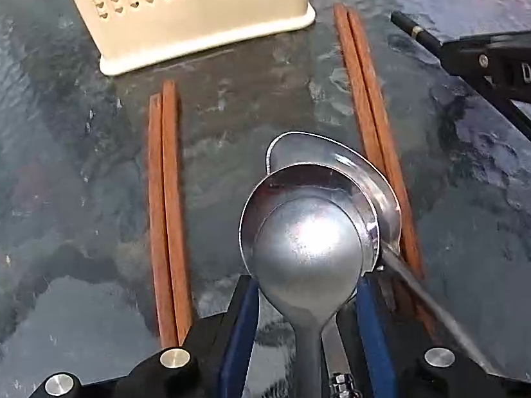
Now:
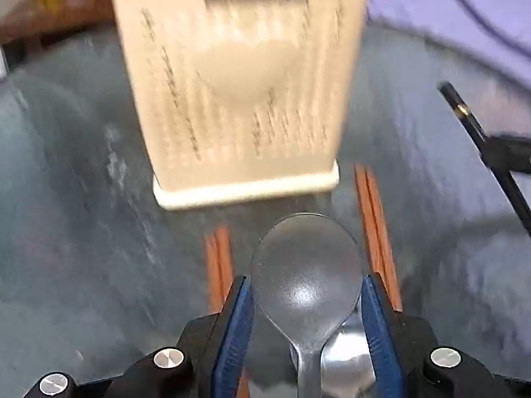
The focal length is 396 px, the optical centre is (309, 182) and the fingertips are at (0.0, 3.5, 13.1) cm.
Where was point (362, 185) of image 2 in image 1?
[343, 21]
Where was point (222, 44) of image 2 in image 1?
out of view
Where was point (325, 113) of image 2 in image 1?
out of view
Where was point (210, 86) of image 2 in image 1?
out of view
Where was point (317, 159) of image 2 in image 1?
out of view
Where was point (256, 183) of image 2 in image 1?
[212, 35]
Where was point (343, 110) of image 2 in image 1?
out of view
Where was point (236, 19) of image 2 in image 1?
out of view
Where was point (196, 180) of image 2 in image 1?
[141, 40]
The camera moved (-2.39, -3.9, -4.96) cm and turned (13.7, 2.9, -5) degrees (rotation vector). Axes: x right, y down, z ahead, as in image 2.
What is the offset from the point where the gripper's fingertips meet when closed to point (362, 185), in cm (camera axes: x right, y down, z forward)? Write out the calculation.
Match in image 1: (343, 21)
Lens distortion: too large to triangulate
Depth ≈ 28.5 cm
Right of the camera = (x - centre x) · depth / focal length = (362 - 309) · 28.5 / 396 = 3.8 cm
Down from the camera = (y - centre y) · depth / focal length = (185 - 182) · 28.5 / 396 = 0.2 cm
From the fingertips = (right, down, depth) - fingertips = (3.8, 0.2, 28.5) - (0.0, 3.5, 13.1) = (3.8, -3.3, 15.4) cm
Between the fingers? no
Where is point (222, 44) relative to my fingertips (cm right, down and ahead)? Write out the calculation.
Match in image 1: out of view, so can't triangulate
Depth ≈ 19.6 cm
Right of the camera ≈ -4.6 cm
Down from the camera ≈ -7.3 cm
From the fingertips = (right, down, depth) - fingertips = (-4.6, -7.3, 19.6) - (0.0, 3.5, 13.1) = (-4.6, -10.8, 6.5) cm
Between the fingers? no
